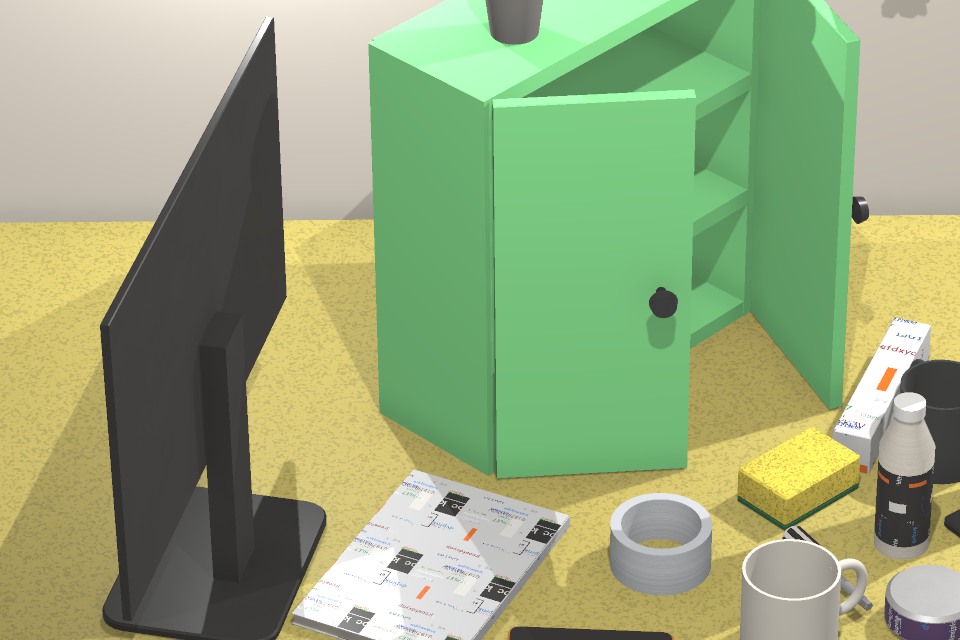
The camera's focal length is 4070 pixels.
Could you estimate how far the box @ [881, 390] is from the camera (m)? 4.01 m
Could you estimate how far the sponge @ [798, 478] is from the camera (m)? 3.90 m
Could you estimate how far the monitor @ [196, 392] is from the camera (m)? 3.69 m
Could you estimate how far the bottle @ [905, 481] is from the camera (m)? 3.80 m
